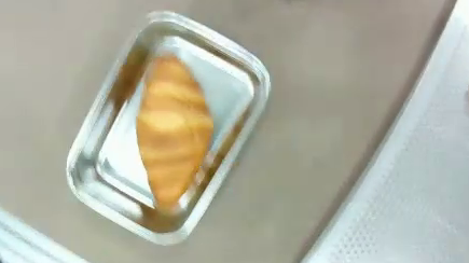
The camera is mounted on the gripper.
**the bread at (x=175, y=125) broader than 2 inches
1) Yes 2) No**
1)

**Looking at this photo, what's the depth of the perforated tray at (x=436, y=246)?
1) 28.9 inches 2) 15.3 inches**
2)

**How long is the bread at (x=175, y=125) at its longest point?
1) 9.4 inches 2) 18.1 inches 3) 4.9 inches**
3)

**How far into the scene is the bread at (x=175, y=125), counting from the camera?
1) 6.8 inches 2) 13.1 inches**
2)

**how far apart the bread at (x=175, y=125) and the perforated tray at (x=436, y=246)
1) 3.3 inches 2) 6.4 inches 3) 1.7 inches 4) 12.5 inches**
4)

